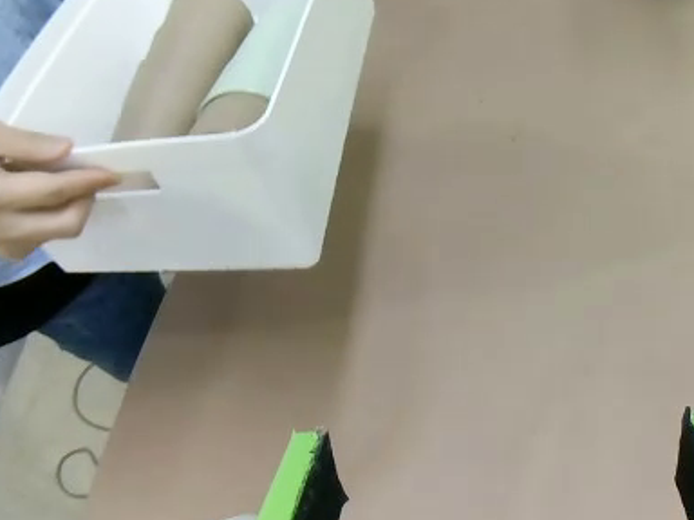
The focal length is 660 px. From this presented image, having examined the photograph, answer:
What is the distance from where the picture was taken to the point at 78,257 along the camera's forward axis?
1.515ft

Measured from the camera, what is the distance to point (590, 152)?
66.1 cm

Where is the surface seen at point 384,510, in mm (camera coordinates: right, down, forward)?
(25, 199, 496)

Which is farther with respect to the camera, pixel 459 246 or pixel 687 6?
pixel 687 6

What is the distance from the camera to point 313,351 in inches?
23.54

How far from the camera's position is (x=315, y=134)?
44.2 centimetres

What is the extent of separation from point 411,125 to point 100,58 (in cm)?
35.9

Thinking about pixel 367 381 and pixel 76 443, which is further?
pixel 76 443

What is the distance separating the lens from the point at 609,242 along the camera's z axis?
59.1cm

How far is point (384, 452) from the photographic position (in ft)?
1.724

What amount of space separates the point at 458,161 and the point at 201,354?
0.335 metres

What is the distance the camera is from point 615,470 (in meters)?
0.468

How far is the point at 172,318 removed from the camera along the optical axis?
657mm

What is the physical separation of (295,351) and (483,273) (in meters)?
0.190

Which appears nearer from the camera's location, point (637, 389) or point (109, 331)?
point (637, 389)

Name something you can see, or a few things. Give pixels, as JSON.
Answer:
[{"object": "brown cup", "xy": [196, 62]}]

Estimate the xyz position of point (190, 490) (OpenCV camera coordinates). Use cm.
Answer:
(-14.1, 20.1, 54.3)

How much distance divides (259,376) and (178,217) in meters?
0.228
